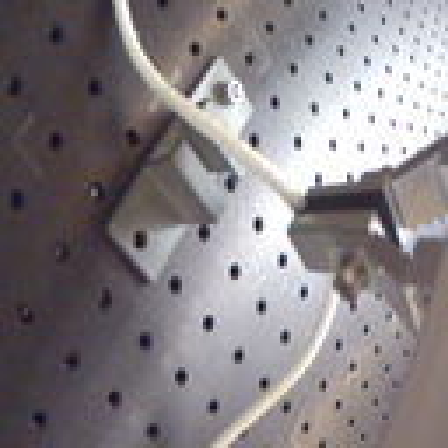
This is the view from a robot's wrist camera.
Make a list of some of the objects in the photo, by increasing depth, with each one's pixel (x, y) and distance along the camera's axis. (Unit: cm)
- gray metal bracket: [176, 187], 15.2 cm
- metal bolt: [236, 92], 18.2 cm

